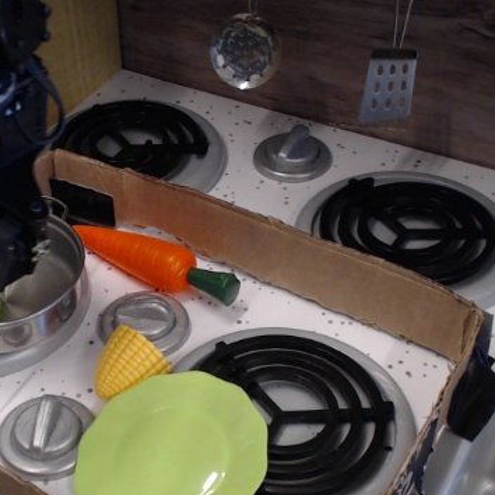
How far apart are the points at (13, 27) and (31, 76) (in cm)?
4.1
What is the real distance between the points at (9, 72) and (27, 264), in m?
0.115
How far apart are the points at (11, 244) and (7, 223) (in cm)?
1.0
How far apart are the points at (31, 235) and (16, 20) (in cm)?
9.9
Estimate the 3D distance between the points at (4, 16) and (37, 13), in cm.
2.9
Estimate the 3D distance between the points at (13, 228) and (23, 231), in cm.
0.6
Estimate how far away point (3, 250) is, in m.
0.406
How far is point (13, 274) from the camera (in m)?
0.442
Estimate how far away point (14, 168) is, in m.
0.405
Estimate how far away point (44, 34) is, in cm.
37.0
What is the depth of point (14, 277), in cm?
44.5
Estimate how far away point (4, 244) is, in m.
0.402
